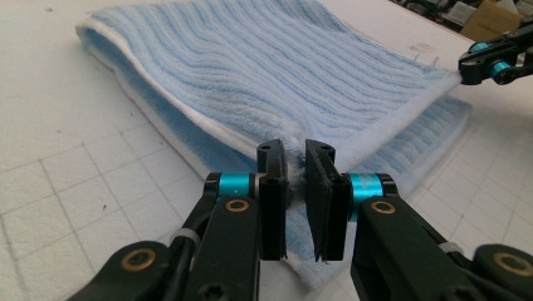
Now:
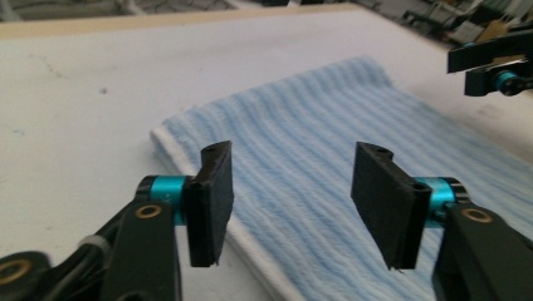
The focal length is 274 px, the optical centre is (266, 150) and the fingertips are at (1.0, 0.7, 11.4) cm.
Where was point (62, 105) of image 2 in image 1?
[9, 16]
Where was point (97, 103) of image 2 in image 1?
[43, 17]
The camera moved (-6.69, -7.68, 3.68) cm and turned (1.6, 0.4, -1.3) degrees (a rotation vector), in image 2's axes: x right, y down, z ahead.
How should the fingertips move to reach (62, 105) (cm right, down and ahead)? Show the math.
Match in image 1: (9, 16)
Lens distortion: small
With the camera's turn undone = (9, 16) rotated by (-1.6, -0.4, 1.3) degrees = (12, 19)
Disparity in y = 19 − 105 = -86 px
Pixels from centre = 19 − 150 = -131 px
Depth = (focal length × move down − pixels from centre × move ahead) ÷ disparity = (274 × (-7.68) − (-131) × 3.68) ÷ (-86) = (-2104.32 − (-482.08)) ÷ (-86) = -1622.24 ÷ (-86) = 18.9 cm
Right of the camera ≈ -14.3 cm
Down from the camera ≈ -3.1 cm
Offset = (right, down, depth) − fingertips = (-14.3, -3.1, 18.9) − (1.0, 0.7, 11.4) = (-15.3, -3.8, 7.5) cm
Is that point where the fingertips would close? no
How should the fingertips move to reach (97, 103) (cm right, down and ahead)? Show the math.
Match in image 1: (43, 17)
Lens distortion: small
With the camera's turn undone = (43, 17) rotated by (-1.6, -0.4, 1.3) degrees = (46, 21)
Disparity in y = 21 − 103 = -82 px
Pixels from centre = 21 − 150 = -129 px
Depth = (focal length × move down − pixels from centre × move ahead) ÷ disparity = (274 × (-7.68) − (-129) × 3.68) ÷ (-82) = (-2104.32 − (-474.72)) ÷ (-82) = -1629.6 ÷ (-82) = 19.9 cm
Right of the camera ≈ -12.5 cm
Down from the camera ≈ -3.5 cm
Offset = (right, down, depth) − fingertips = (-12.5, -3.5, 19.9) − (1.0, 0.7, 11.4) = (-13.5, -4.2, 8.5) cm
Is that point where the fingertips would close? no
